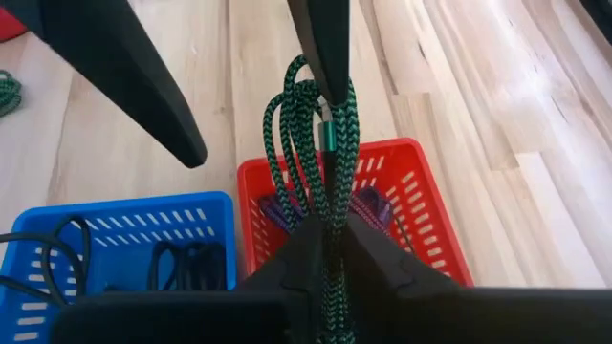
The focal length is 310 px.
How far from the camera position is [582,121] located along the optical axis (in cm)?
27.7

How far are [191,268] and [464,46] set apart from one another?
31.7 cm

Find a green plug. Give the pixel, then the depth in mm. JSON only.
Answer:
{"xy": [326, 143], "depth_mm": 89}

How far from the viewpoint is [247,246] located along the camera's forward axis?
16.2cm

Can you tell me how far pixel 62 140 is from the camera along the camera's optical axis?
24.4 cm

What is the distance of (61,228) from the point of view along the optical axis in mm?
170

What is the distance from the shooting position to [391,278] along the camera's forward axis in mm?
64

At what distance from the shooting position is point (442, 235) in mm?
175

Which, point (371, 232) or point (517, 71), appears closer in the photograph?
point (371, 232)

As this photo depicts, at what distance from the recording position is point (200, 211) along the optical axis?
180 mm

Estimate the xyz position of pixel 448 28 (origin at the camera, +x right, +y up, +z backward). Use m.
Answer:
(0.149, 0.150, -0.315)

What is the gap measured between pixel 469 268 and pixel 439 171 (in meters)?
0.08

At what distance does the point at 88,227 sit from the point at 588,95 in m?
0.42

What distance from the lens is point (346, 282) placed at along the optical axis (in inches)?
3.98

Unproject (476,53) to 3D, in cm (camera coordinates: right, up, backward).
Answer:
(17.1, 11.9, -30.3)

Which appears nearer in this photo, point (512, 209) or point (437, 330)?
point (437, 330)

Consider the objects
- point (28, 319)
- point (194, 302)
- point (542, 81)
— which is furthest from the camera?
point (542, 81)

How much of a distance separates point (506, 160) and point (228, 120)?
23.5cm
